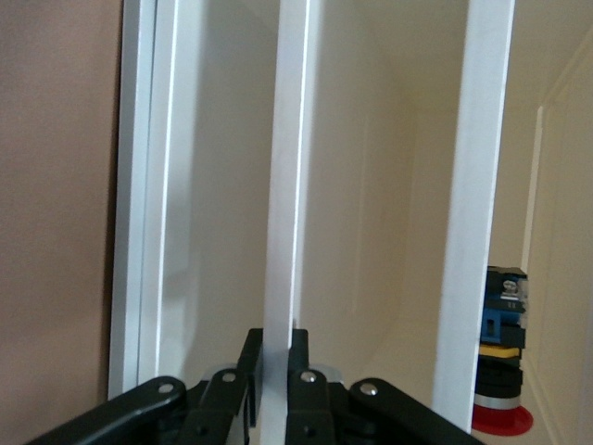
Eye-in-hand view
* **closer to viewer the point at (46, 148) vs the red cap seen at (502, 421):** The point at (46, 148).
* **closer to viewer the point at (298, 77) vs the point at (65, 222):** The point at (298, 77).
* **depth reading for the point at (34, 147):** 0.137m.
